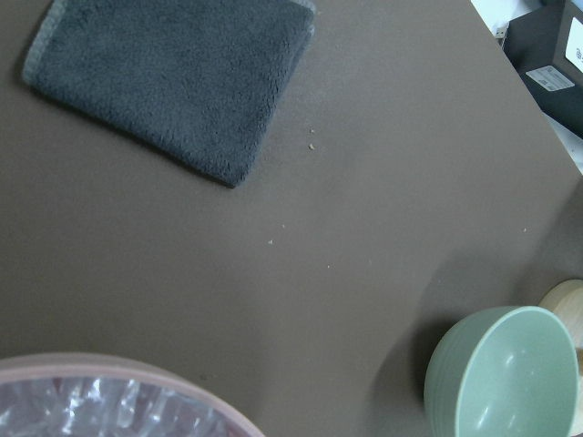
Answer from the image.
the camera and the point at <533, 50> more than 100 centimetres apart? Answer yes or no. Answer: no
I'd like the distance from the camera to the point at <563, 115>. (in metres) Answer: about 0.521 metres
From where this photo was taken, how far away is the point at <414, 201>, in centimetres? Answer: about 31.9 centimetres
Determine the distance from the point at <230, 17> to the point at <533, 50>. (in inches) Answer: about 15.3 inches
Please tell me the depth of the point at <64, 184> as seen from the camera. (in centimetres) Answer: about 21.5 centimetres
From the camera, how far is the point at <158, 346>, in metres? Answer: about 0.238 metres
